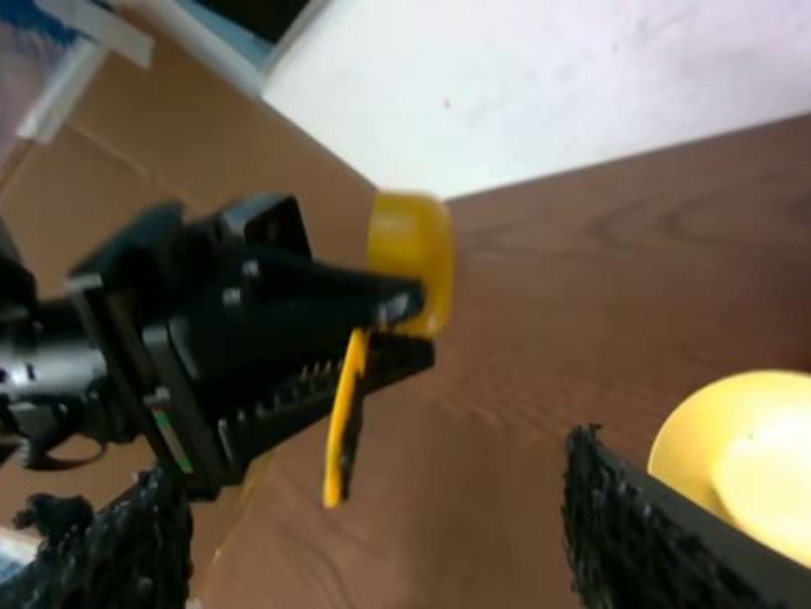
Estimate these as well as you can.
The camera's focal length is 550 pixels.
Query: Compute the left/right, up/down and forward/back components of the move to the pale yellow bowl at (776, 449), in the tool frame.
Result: Right: 9.8 in, then down: 5.7 in, then forward: 7.4 in.
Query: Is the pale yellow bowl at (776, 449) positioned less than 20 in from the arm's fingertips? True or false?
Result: True.
